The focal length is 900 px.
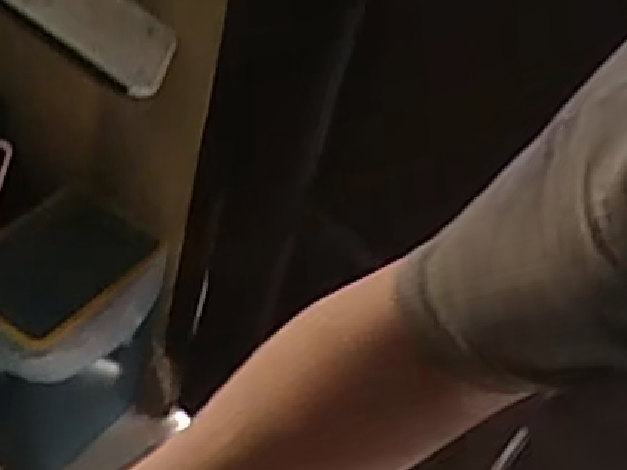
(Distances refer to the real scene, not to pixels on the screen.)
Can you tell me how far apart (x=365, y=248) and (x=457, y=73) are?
204 mm

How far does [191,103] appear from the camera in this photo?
3.541 feet

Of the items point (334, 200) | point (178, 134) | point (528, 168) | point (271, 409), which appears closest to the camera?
point (528, 168)

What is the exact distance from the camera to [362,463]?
406 millimetres

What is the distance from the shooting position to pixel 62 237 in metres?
1.161

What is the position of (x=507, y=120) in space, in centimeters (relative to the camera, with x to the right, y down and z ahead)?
(16.9, -10.0, 87.3)

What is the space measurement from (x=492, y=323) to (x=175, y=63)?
733 millimetres

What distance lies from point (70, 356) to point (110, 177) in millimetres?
253

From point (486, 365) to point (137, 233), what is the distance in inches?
36.13

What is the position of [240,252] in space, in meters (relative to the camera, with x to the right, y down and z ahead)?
(-0.094, 0.023, 1.152)

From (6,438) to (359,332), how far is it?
3.500 ft

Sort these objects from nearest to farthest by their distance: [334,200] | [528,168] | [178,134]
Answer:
[528,168] → [334,200] → [178,134]

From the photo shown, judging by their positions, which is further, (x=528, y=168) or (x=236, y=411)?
(x=236, y=411)

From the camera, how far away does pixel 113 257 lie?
122.5cm

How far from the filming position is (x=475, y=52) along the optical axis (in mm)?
807

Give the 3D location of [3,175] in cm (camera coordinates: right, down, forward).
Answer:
(-37.3, -7.4, 105.0)

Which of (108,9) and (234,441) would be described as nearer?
(234,441)

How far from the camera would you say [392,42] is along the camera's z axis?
788mm

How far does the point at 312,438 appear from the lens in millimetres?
398

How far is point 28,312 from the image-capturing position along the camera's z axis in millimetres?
1206

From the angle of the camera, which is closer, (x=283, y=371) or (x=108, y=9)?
(x=283, y=371)

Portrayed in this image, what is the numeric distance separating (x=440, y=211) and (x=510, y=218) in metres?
0.588

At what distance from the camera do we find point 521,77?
0.839 meters
